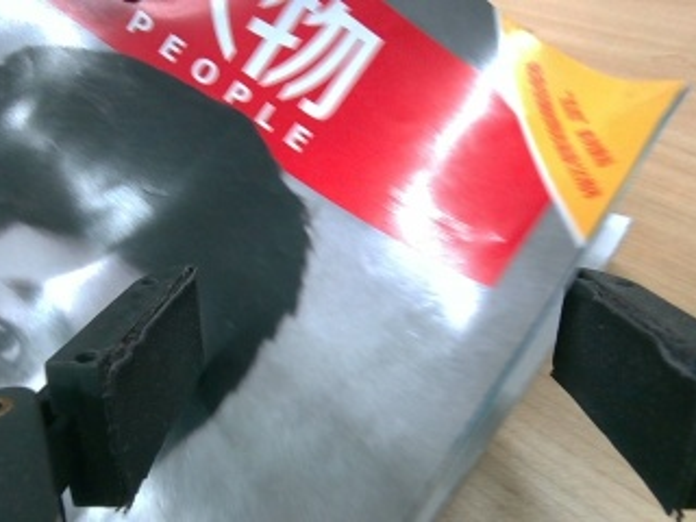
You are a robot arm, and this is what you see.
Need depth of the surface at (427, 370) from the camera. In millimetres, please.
about 92 mm
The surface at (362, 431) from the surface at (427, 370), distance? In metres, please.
about 0.017 m
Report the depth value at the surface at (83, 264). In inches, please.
about 4.0 in
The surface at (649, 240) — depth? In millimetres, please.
about 178 mm
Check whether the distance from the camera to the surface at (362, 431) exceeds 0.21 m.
no
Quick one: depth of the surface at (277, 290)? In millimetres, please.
about 100 mm
